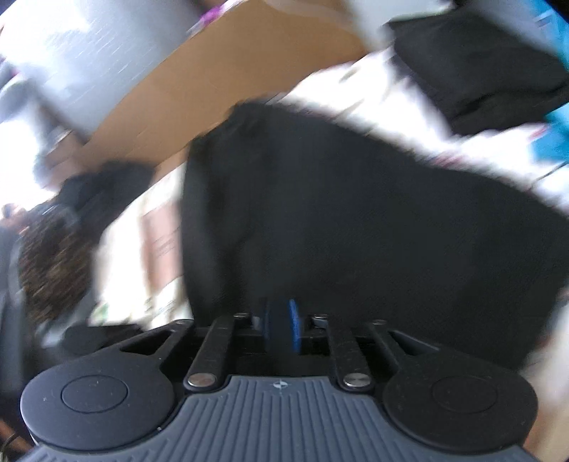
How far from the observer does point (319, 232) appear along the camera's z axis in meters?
0.240

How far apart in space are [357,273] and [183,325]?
15.0cm

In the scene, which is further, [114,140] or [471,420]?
[114,140]

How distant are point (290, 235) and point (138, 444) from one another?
0.231 meters

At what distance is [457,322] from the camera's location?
143 mm

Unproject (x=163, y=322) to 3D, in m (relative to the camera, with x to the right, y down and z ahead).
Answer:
(-0.152, 0.105, 0.304)

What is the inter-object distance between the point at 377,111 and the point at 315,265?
216mm

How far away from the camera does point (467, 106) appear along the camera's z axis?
0.210 m

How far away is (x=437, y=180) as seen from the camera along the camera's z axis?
0.634ft

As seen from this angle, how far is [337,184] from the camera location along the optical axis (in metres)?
0.254

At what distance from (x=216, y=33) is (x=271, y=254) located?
449 millimetres

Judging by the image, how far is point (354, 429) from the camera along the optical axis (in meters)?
0.041

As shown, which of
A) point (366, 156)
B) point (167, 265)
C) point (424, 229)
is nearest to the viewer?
point (424, 229)

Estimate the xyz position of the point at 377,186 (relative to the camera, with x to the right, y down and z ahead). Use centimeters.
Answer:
(8.7, -5.0, 22.7)

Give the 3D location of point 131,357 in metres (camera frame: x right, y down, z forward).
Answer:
(-0.041, 0.032, 0.059)

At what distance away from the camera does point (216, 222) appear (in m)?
0.318

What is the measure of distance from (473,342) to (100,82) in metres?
0.859

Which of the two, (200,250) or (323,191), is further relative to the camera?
(200,250)

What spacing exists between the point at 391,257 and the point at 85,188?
2.672ft

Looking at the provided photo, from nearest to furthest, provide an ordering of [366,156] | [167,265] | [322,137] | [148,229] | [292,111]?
[366,156] → [322,137] → [292,111] → [167,265] → [148,229]

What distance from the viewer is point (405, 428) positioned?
0.039 meters

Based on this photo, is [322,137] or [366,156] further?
[322,137]

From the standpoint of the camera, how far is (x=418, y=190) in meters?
0.201
